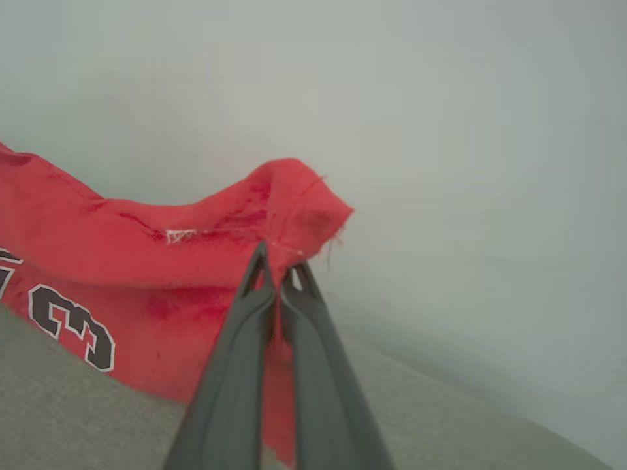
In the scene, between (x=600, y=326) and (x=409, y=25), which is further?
(x=600, y=326)

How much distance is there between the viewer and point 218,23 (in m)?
0.30

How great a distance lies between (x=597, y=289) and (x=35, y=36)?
2.316 ft

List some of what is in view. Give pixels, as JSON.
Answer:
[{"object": "tiny white logo", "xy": [180, 234]}]

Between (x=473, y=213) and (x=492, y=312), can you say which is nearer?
(x=473, y=213)

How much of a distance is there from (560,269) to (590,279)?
2.8 centimetres

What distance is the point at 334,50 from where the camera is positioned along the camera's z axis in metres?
0.29

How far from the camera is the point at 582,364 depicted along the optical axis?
38.7 cm

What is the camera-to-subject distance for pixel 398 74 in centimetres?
28.4

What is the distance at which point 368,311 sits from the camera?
437mm

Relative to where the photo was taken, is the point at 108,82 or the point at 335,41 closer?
the point at 335,41

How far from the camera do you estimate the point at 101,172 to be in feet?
1.43

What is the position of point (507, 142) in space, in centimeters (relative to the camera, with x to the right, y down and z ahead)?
(16.6, -8.0, 29.1)

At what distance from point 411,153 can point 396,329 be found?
0.24 metres

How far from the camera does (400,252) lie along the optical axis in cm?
37.8

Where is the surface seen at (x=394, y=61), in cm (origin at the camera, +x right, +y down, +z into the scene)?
(6.9, -15.0, 28.0)

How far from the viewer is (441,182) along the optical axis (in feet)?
1.06

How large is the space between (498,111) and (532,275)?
174 millimetres
